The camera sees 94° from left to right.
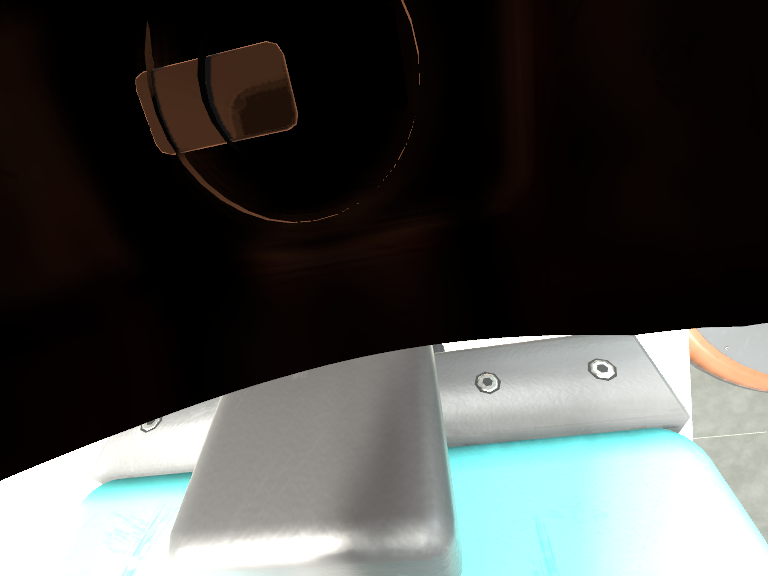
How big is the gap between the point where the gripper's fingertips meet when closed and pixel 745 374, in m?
0.856

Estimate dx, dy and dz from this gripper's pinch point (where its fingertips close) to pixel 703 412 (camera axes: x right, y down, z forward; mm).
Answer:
(993, 411, 959)

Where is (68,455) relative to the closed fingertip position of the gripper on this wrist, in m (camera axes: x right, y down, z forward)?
(-0.224, 0.144, 0.100)

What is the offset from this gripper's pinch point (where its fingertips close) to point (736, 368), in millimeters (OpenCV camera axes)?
(650, 172, 504)

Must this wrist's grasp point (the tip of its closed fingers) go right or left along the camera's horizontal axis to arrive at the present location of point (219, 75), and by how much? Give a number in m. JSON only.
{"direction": "left", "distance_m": 0.023}

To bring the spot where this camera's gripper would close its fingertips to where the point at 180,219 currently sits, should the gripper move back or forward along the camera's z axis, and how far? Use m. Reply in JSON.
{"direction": "back", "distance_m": 0.095}

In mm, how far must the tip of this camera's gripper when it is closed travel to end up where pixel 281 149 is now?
101

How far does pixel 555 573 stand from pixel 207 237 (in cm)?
7.1

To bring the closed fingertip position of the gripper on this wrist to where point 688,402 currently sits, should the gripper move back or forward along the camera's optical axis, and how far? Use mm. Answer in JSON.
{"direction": "forward", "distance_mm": 186}

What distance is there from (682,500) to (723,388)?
4.829ft

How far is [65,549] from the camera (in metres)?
0.060

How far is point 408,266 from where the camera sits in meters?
0.040

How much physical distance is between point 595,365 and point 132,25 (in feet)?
0.305

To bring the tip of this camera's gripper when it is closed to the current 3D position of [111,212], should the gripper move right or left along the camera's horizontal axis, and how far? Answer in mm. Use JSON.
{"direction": "left", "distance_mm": 43}

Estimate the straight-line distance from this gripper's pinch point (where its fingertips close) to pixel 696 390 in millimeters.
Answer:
1395

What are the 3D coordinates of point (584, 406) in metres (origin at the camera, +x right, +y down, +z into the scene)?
(0.034, 0.020, 0.062)

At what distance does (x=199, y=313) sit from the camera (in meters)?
0.037

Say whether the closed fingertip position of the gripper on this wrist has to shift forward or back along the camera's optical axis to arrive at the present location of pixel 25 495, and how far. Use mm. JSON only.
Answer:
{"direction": "forward", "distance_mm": 71}

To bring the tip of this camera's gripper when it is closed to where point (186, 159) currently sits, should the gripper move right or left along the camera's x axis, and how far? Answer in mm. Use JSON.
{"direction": "left", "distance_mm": 31}

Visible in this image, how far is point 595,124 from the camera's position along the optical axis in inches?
1.29
